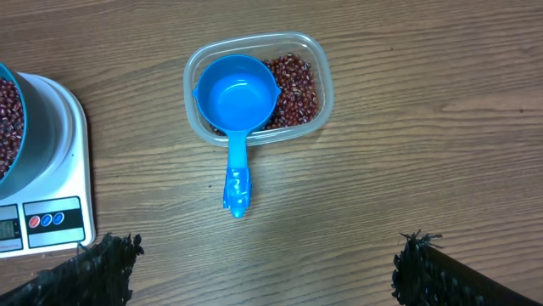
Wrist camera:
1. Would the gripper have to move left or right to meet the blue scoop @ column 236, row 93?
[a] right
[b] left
b
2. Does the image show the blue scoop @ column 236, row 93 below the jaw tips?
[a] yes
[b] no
b
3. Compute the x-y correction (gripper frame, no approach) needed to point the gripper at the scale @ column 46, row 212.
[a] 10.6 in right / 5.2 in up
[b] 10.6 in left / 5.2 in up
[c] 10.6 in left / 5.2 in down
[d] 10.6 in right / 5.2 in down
c
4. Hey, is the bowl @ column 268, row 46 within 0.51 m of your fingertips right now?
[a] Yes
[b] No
a
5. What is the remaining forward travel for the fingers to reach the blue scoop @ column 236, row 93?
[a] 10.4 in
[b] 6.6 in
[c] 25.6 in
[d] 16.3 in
a
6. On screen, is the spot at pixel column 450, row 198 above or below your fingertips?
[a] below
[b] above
b
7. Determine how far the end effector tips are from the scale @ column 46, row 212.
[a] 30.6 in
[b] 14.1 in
b
